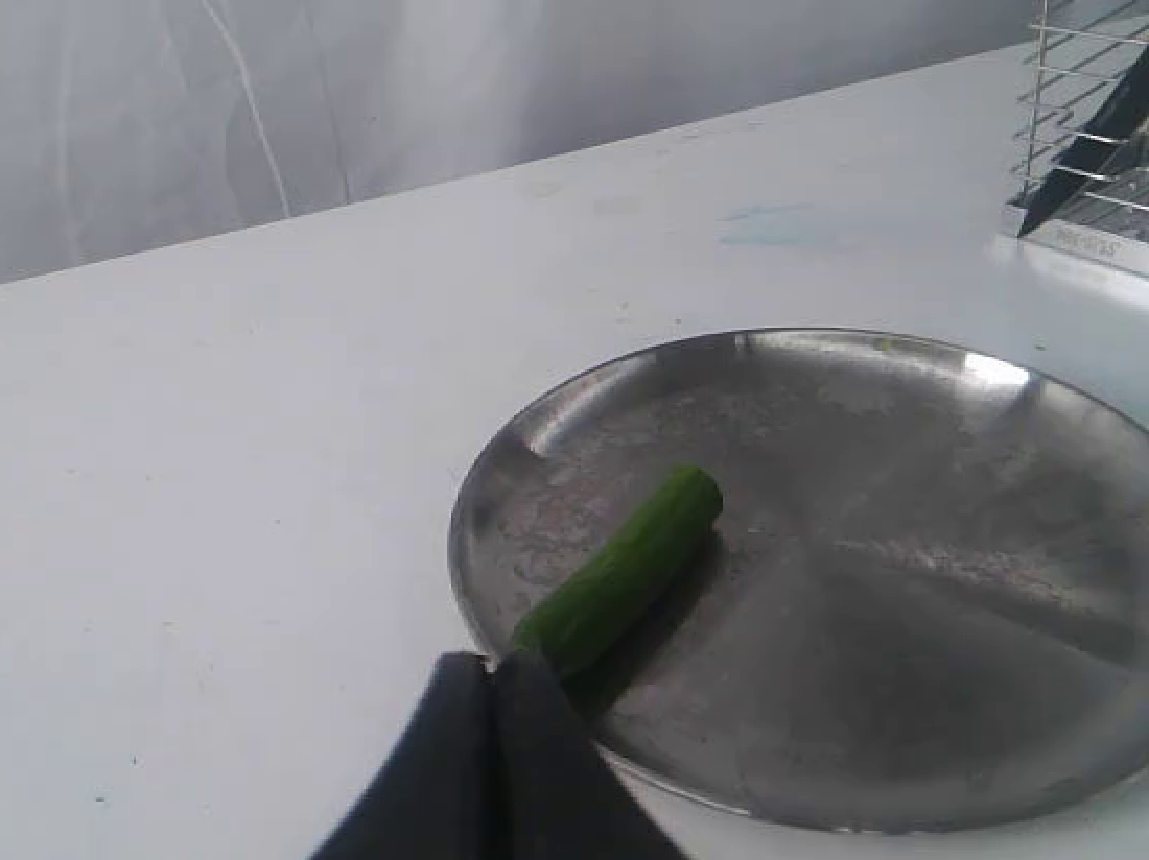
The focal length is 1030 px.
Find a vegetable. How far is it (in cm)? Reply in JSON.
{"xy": [627, 570], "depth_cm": 34.2}
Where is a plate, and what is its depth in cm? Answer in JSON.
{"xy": [899, 629], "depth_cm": 33.3}
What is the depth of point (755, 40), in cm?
80.4
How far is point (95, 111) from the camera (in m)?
0.727
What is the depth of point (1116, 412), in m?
0.388
